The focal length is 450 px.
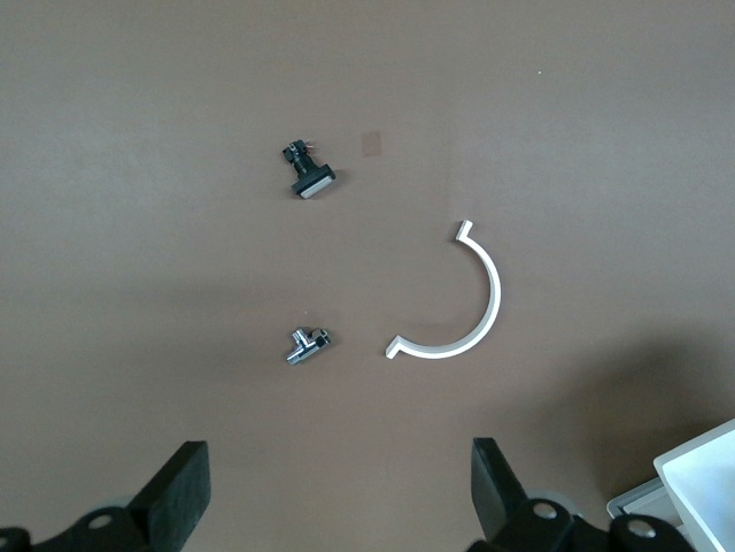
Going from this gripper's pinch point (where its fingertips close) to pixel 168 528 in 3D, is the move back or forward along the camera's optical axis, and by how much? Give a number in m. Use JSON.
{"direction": "back", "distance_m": 0.044}

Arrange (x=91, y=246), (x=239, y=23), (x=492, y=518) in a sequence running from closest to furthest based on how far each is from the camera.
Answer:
(x=492, y=518)
(x=239, y=23)
(x=91, y=246)

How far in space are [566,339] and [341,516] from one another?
15.18 inches

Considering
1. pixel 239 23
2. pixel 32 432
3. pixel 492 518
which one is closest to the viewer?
pixel 492 518

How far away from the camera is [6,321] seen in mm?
580

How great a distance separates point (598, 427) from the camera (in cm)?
58.3

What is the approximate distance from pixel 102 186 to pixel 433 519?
0.61 meters

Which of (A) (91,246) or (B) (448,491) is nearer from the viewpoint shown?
(A) (91,246)

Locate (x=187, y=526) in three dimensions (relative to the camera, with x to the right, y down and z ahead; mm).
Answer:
(-54, 73, 131)

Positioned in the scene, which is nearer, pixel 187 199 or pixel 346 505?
pixel 187 199

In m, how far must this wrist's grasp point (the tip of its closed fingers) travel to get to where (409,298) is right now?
0.41

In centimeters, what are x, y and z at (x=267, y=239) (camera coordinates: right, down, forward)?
(-13.0, -5.2, 55.8)

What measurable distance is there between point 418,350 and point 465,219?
17.3 cm

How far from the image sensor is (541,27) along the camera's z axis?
0.52 meters

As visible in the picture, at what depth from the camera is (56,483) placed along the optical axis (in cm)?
61.0

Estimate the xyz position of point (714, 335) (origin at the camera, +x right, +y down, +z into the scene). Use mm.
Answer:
(438, 69, 562)

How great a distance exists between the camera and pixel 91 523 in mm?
102

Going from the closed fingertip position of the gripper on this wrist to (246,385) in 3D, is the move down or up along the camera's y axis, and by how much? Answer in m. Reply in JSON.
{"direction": "down", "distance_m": 0.076}

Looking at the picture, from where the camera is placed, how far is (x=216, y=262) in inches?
22.17

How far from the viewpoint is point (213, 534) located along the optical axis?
2.022 feet

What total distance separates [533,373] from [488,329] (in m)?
0.08

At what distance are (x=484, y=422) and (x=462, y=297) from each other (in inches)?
6.74

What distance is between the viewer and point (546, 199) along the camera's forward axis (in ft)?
1.78

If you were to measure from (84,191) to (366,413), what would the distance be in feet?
1.50

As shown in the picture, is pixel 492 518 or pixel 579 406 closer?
pixel 492 518

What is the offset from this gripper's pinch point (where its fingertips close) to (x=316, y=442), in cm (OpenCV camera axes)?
(-6.3, 15.3, 43.0)

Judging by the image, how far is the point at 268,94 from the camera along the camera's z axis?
53.3 centimetres
